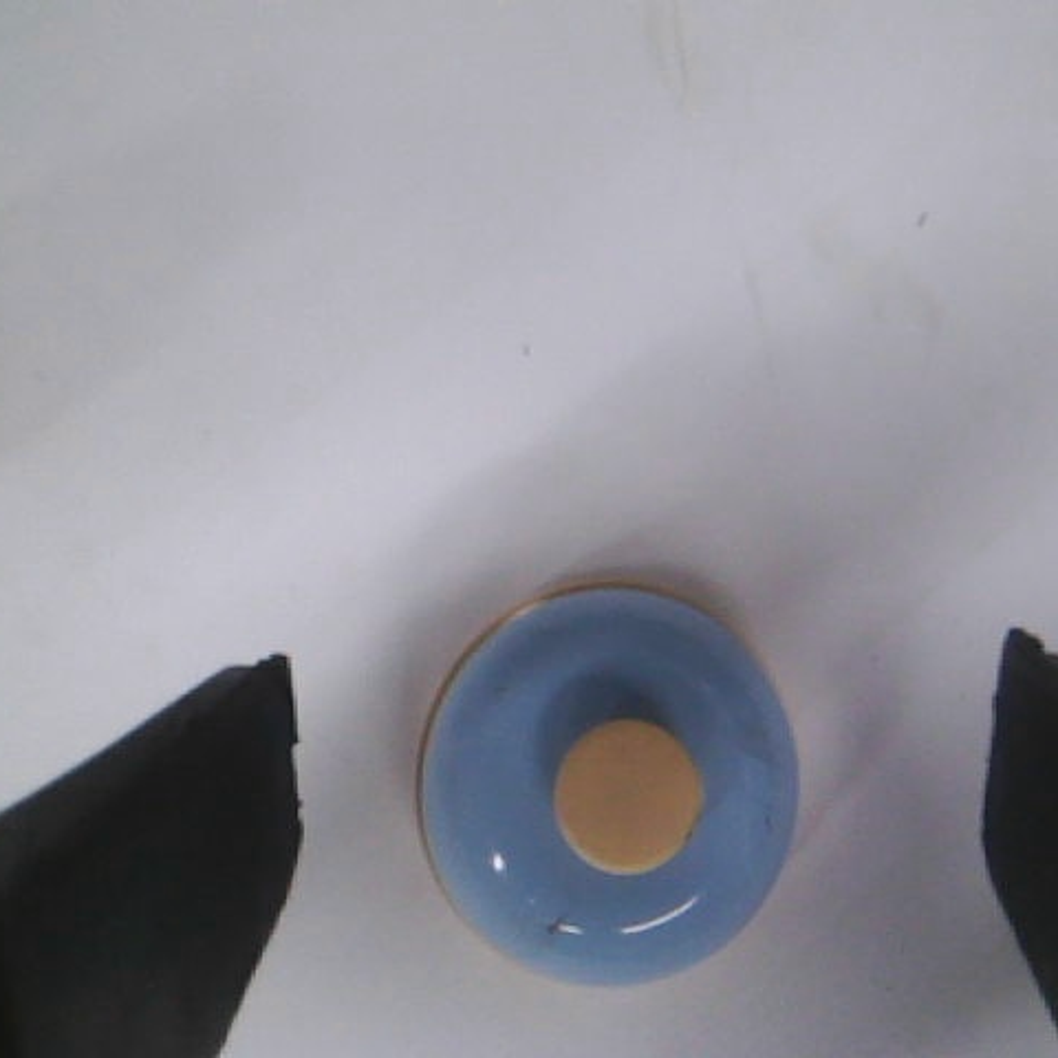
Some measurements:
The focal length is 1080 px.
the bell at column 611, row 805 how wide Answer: Approximately 6 centimeters
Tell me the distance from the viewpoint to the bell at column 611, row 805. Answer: Approximately 15 centimeters
